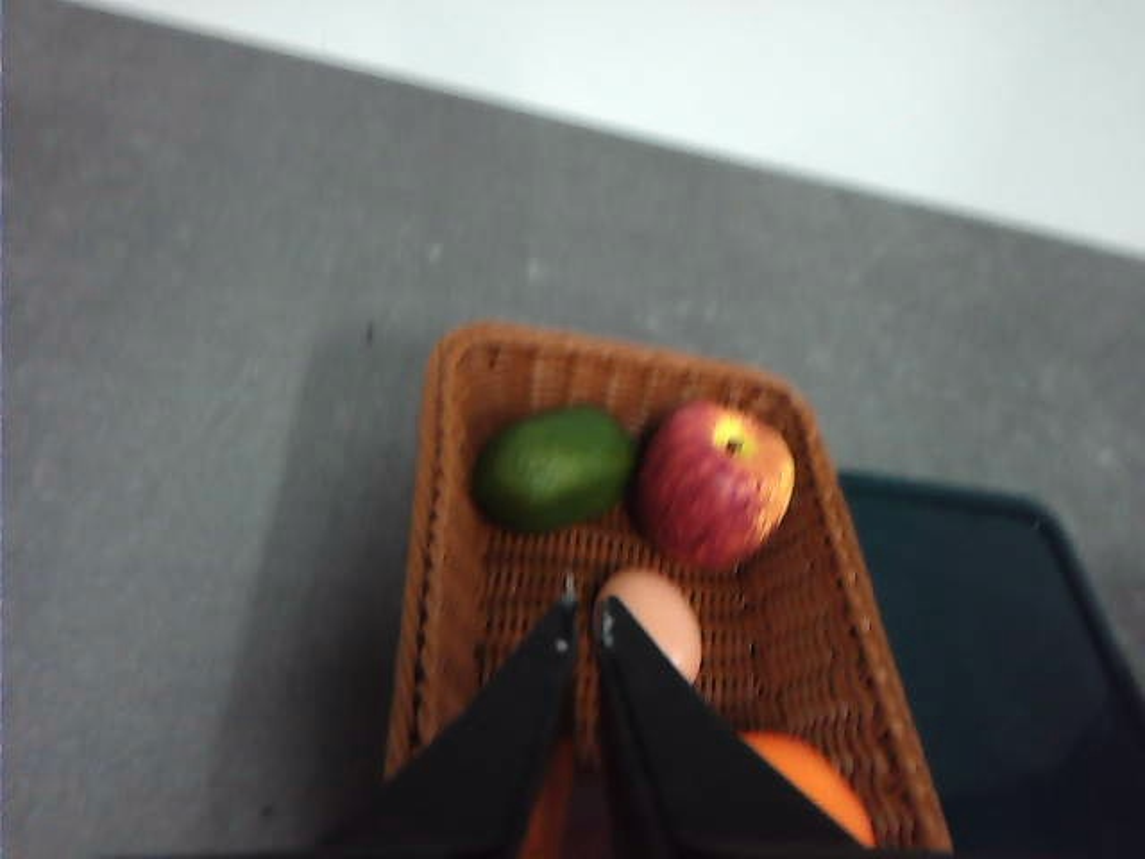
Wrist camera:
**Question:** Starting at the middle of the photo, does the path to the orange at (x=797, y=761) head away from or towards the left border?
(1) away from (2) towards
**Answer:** 1

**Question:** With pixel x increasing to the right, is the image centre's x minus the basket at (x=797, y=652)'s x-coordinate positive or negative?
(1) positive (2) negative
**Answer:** 2

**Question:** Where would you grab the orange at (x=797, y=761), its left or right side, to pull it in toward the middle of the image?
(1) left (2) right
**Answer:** 1

